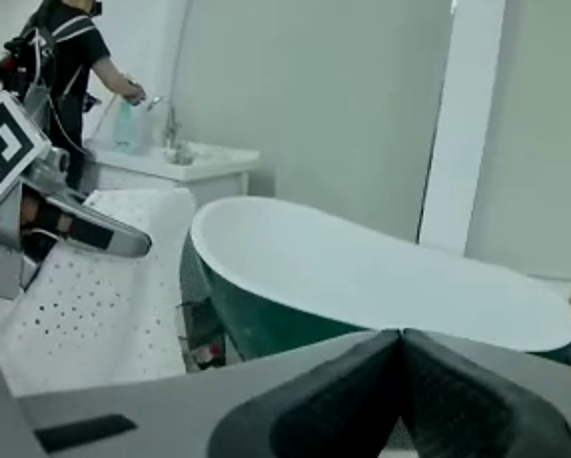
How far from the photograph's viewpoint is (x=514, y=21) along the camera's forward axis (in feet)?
2.796

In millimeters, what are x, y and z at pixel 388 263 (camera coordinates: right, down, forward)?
(408, 148, 1190)

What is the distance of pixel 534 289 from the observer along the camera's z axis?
86.0 centimetres

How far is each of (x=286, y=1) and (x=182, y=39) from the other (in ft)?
2.359

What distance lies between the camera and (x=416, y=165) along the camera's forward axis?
4.157 ft

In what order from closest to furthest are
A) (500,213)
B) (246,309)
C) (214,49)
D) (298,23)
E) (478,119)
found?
(246,309), (478,119), (500,213), (298,23), (214,49)

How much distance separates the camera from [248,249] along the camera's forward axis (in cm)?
117.6

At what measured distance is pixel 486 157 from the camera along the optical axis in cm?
108.3

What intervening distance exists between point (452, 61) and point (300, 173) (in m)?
0.911

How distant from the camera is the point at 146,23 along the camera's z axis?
164.8 centimetres

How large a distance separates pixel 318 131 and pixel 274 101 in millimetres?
294

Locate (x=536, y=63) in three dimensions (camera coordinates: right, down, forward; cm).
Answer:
(103.2, -72.2, 85.8)

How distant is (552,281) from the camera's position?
3.452 feet

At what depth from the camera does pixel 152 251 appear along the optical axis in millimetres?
325

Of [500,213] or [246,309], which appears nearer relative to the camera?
[246,309]

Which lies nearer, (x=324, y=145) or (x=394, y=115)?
(x=394, y=115)

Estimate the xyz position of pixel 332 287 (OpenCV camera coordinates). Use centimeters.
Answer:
(18.6, 24.4, 126.9)

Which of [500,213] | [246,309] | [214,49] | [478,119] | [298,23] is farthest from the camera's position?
[214,49]

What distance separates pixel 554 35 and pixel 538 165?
0.626 m

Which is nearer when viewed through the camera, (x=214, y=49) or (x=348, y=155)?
(x=348, y=155)

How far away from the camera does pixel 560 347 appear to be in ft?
1.772

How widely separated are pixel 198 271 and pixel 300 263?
0.425 m

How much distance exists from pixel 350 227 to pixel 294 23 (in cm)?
106.9
